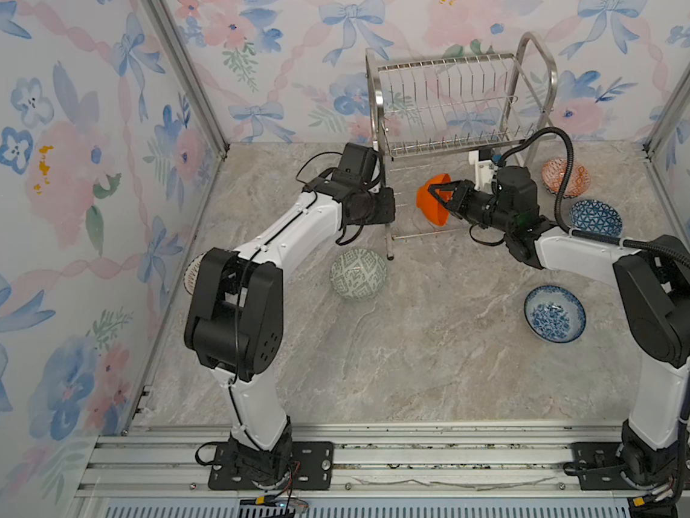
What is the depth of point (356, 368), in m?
0.86
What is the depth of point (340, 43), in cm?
102.7
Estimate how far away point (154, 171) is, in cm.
96.3
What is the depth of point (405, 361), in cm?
86.8
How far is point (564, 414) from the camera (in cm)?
81.2
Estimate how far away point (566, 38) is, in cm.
101.8
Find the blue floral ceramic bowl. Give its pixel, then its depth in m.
(553, 314), 0.915 m
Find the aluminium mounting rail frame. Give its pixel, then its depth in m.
(381, 485), 0.743 m
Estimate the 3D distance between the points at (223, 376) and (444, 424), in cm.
45.1
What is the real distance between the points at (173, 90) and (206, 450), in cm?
76.8
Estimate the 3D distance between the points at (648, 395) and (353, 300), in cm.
55.6
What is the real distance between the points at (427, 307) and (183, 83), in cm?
76.4
